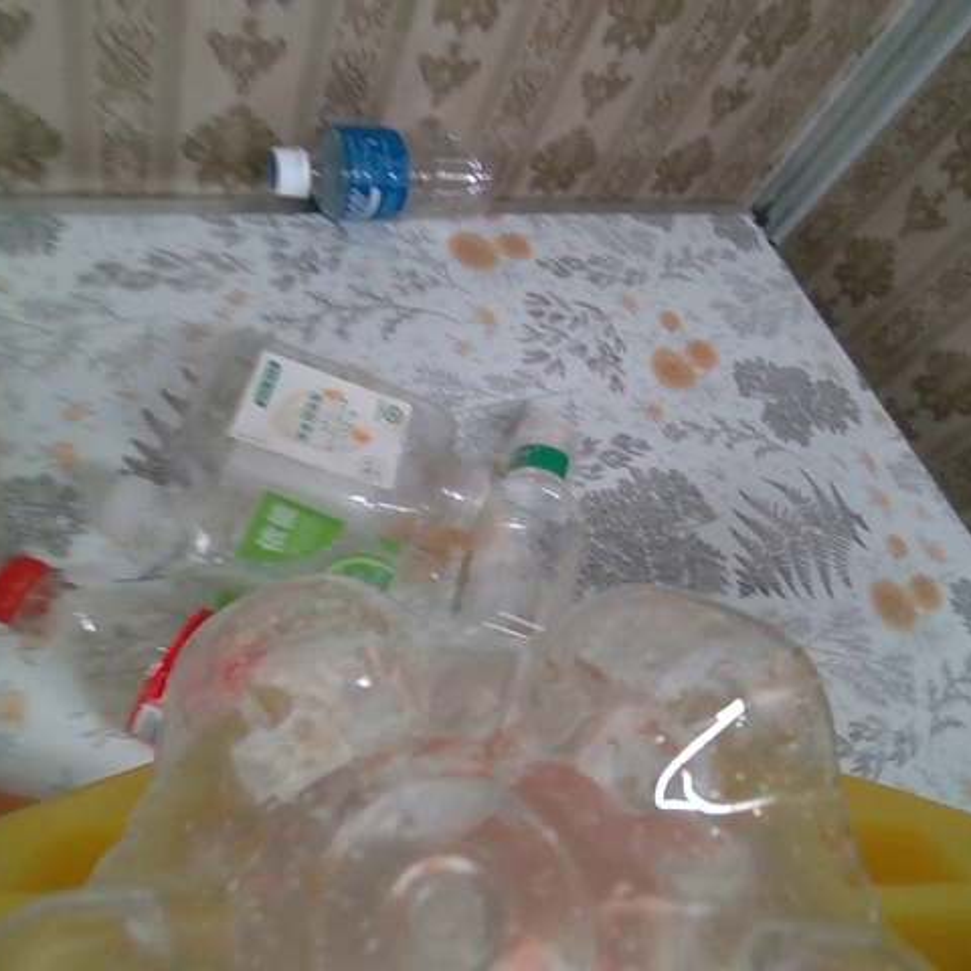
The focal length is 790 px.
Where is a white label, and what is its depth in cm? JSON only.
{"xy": [320, 419], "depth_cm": 41.8}
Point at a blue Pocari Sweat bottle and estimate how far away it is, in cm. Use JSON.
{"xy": [365, 172], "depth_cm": 52.9}
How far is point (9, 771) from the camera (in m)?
0.332
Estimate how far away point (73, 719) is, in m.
0.351
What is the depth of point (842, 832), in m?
0.068
